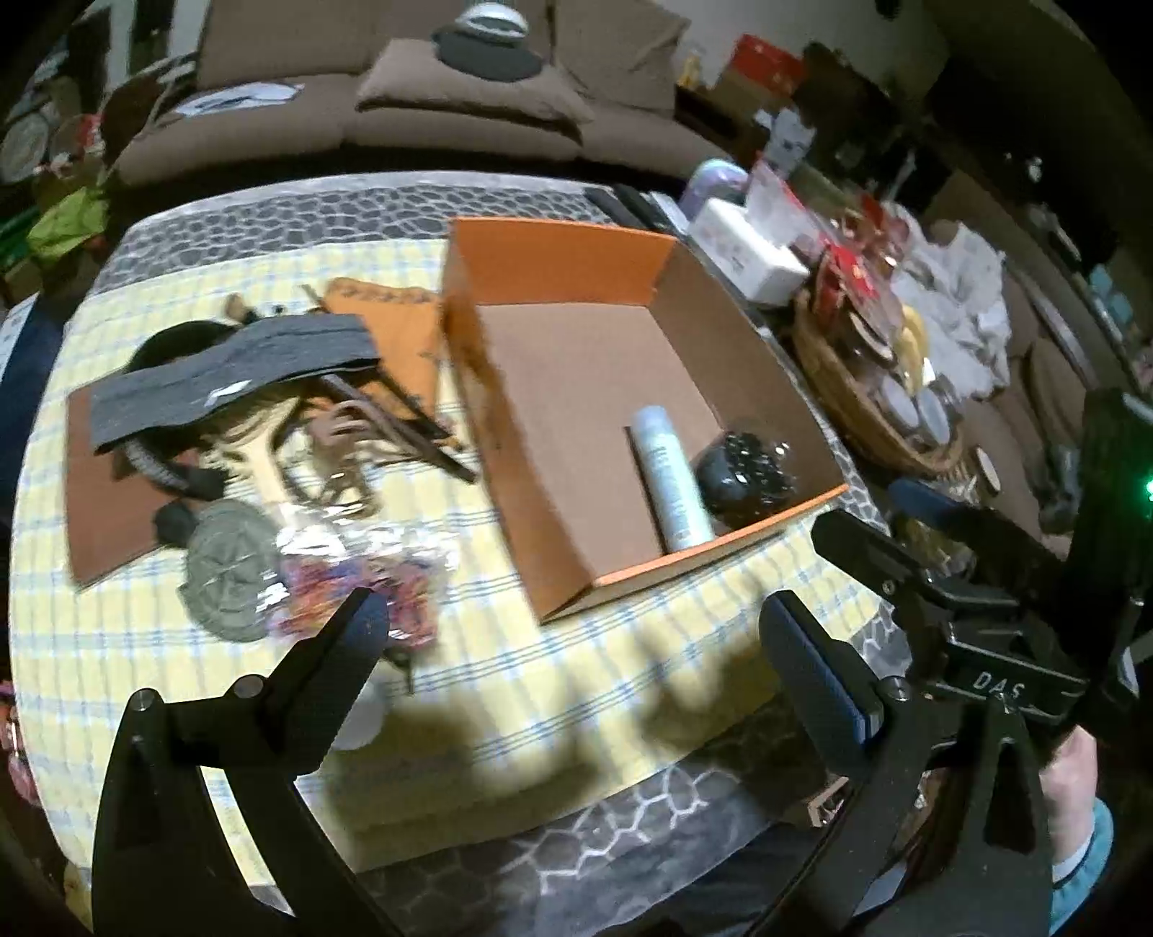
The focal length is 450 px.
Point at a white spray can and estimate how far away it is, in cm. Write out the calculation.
Pixel: (666, 487)
Edge pixels: (645, 485), (690, 469)
Span in pixels = √((690 - 645)² + (485 - 469)²) = 48 px
Physical span ≈ 3.6 cm
Depth = focal length × physical span / span in pixels = 450 × 3.6 / 48 = 33.8 cm
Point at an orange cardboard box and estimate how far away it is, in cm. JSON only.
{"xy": [555, 264], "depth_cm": 38.5}
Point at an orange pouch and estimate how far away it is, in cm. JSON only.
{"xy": [390, 325], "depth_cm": 30.8}
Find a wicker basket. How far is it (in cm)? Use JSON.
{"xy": [849, 396], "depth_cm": 44.4}
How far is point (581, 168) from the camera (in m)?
1.027
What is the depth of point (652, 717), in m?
0.250
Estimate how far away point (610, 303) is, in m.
0.457
